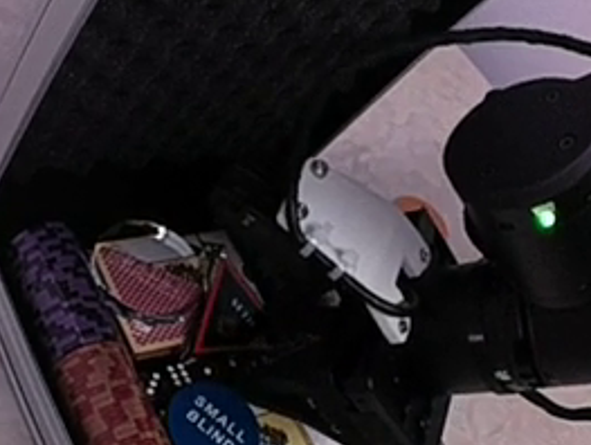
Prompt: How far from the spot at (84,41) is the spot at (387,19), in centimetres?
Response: The spot at (387,19) and the spot at (84,41) are 15 cm apart.

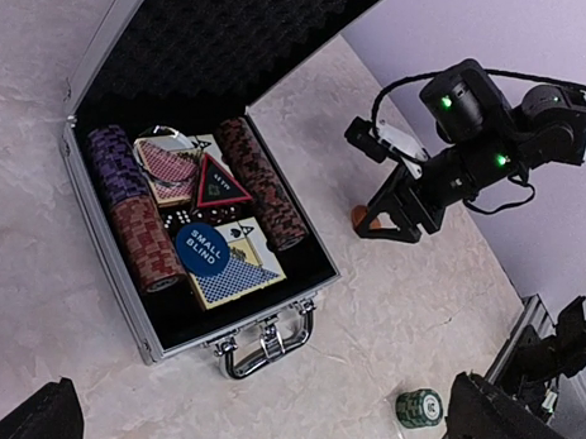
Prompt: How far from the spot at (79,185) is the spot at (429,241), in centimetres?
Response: The spot at (429,241) and the spot at (79,185) are 48 cm apart.

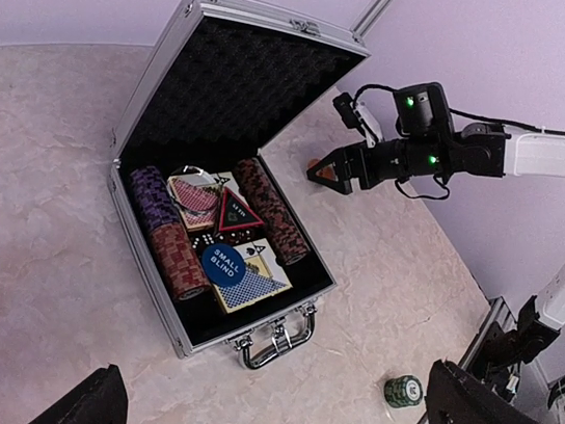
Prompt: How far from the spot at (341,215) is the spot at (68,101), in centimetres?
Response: The spot at (68,101) and the spot at (341,215) are 43 cm apart.

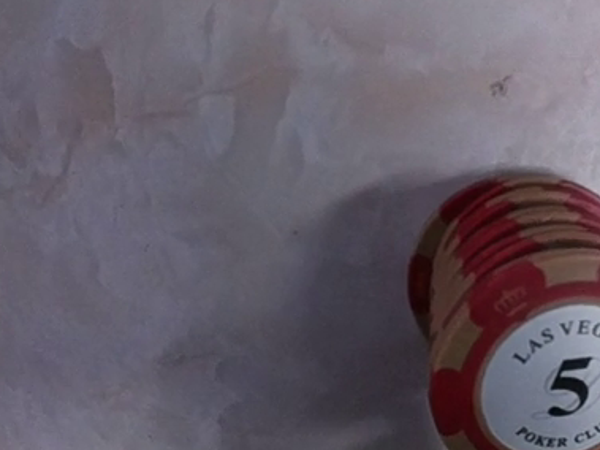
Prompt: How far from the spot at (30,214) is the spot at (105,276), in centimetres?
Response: The spot at (105,276) and the spot at (30,214) are 2 cm apart.

